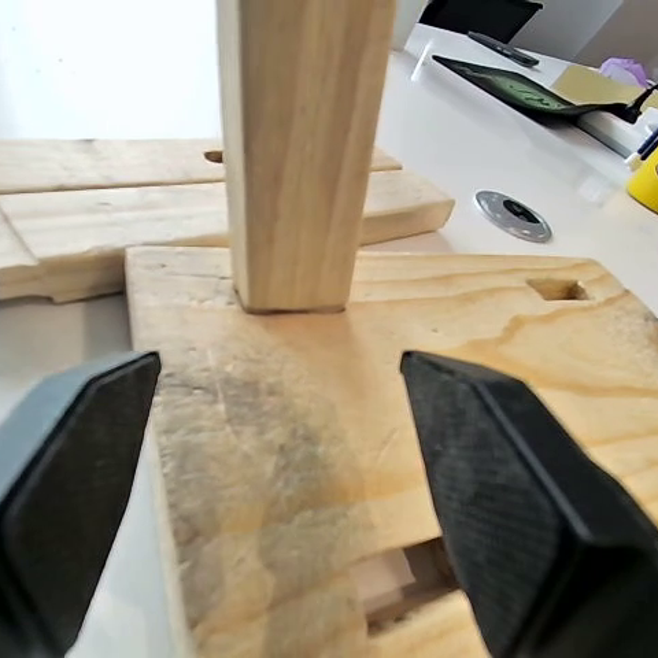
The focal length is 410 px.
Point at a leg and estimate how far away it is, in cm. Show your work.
Pixel: (305, 151)
Opposite edges: (224, 156), (372, 156)
Apparent span = 372 - 224 = 148 px
Physical span ≈ 3.8 cm
Distance from the camera = focal length · physical span / apparent span = 410 · 3.8 / 148 = 10.5 cm
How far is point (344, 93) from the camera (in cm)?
9.6
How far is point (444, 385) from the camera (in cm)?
8.0
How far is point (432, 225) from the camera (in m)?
0.235
